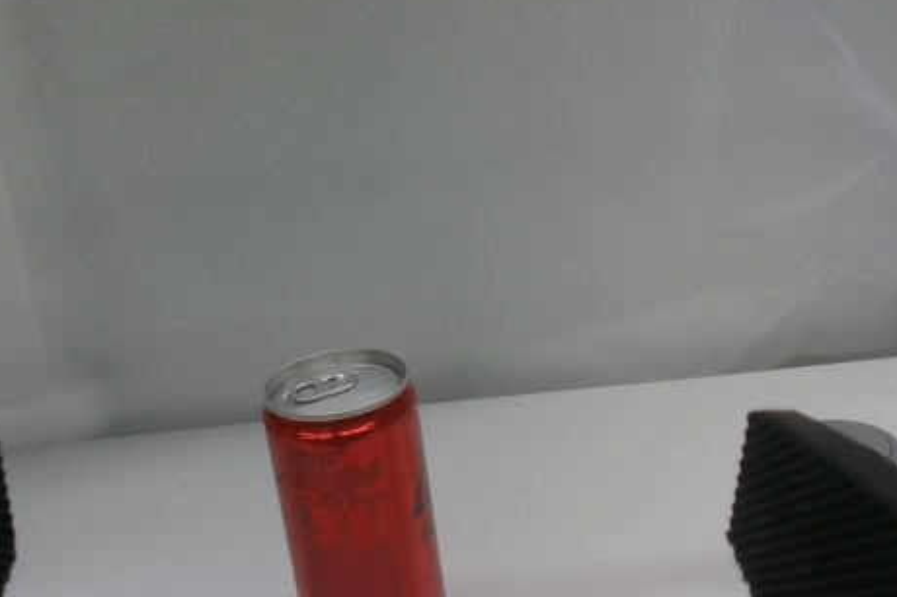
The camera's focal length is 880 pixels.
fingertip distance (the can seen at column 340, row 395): 18.8 cm
